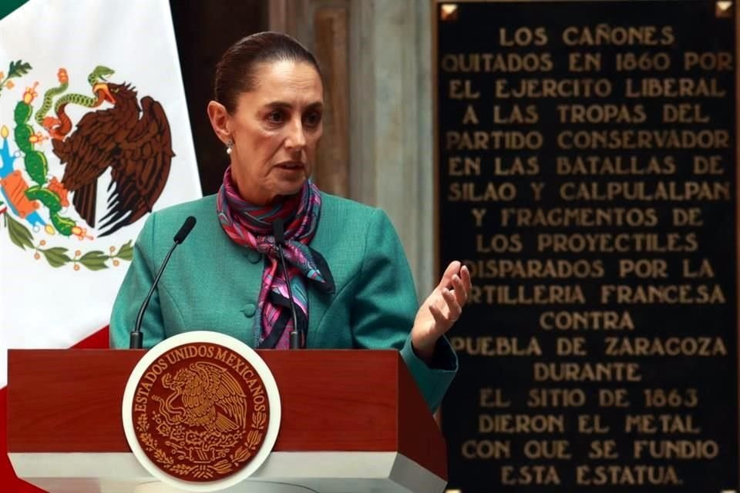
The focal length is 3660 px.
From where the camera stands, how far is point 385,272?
751 cm

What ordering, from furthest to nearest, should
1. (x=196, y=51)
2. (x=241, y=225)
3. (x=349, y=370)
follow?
(x=196, y=51) > (x=241, y=225) > (x=349, y=370)

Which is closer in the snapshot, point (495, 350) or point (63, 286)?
point (63, 286)

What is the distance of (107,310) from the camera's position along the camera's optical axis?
11.6 m

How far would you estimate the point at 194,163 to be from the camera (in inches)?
464

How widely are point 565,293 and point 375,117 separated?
1130 mm

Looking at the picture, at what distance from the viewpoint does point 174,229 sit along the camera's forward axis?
25.0ft

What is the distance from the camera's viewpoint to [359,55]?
14687mm

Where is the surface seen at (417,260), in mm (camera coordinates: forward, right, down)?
(14562, 189, 57)

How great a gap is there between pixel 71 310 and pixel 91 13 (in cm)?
107

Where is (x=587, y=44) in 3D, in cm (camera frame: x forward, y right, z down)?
(1490, 89, -82)

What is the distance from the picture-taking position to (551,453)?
14953 millimetres

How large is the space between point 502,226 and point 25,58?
3.54 m

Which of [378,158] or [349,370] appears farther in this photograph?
[378,158]

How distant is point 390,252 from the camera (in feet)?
24.8

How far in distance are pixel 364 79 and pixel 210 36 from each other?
0.68m

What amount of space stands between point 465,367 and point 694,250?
1.06 m

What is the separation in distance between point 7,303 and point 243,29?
331 cm

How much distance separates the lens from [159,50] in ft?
39.2

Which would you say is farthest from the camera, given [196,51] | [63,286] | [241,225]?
[196,51]

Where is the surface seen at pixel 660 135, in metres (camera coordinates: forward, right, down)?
(14.91, 1.18, -0.45)

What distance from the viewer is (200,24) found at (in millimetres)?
14422
